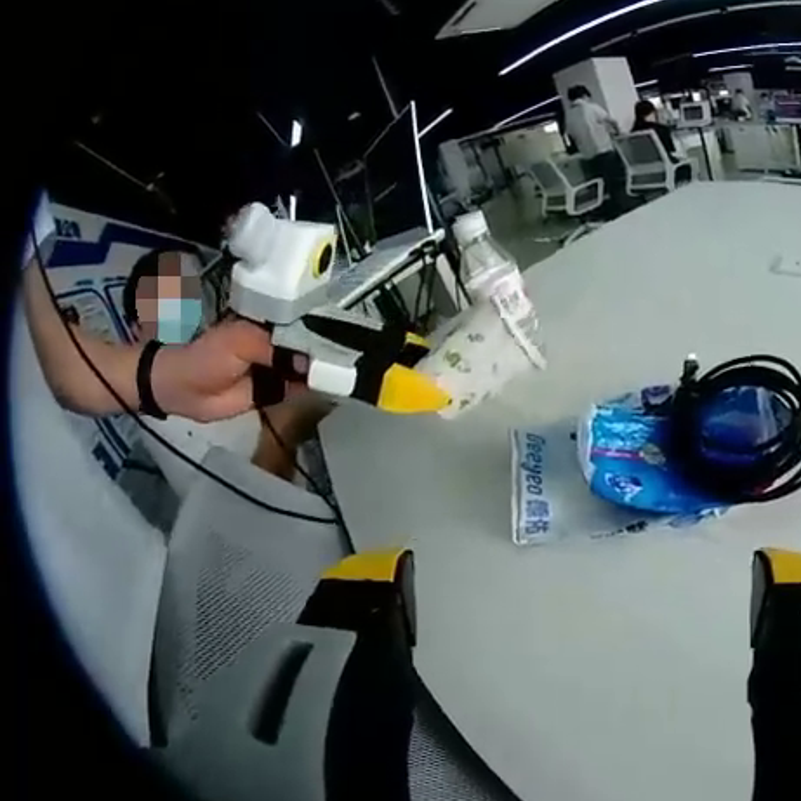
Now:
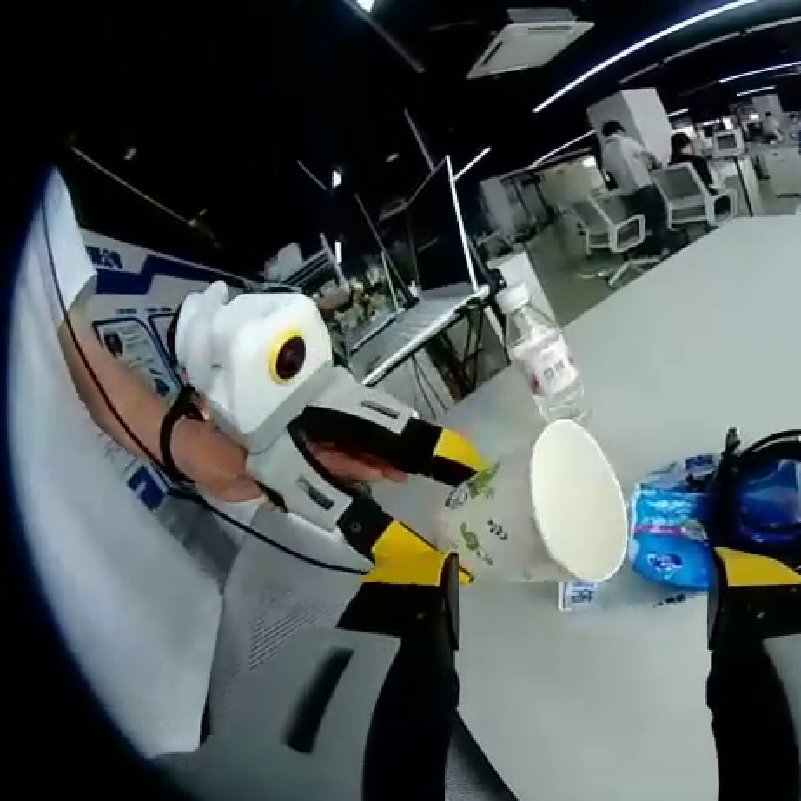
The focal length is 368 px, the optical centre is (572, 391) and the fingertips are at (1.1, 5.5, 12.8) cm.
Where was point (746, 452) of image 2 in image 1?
[705, 377]
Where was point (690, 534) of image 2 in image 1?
[648, 458]
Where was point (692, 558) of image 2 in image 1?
[652, 482]
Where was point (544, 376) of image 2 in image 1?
[499, 304]
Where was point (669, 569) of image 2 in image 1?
[629, 489]
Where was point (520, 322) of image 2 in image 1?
[476, 253]
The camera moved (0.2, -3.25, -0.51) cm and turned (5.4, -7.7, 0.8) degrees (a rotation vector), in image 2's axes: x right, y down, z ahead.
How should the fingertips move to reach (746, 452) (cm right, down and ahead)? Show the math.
In image 1: (705, 377)
Lens distortion: too large to triangulate
Depth by eye ≈ 24.0 cm
Right of the camera ≈ 12.4 cm
Down from the camera ≈ 4.4 cm
Offset = (right, down, depth) - fingertips = (12.4, 4.4, 24.0) - (1.1, 5.5, 12.8) = (11.3, -1.1, 11.2) cm
Would closing now pinch that exact spot? no
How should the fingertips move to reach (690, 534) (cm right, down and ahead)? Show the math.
In image 1: (648, 458)
Lens distortion: too large to triangulate
Depth by eye ≈ 22.7 cm
Right of the camera ≈ 8.0 cm
Down from the camera ≈ 9.7 cm
Offset = (right, down, depth) - fingertips = (8.0, 9.7, 22.7) - (1.1, 5.5, 12.8) = (6.9, 4.2, 9.9) cm
Would closing now pinch that exact spot? no
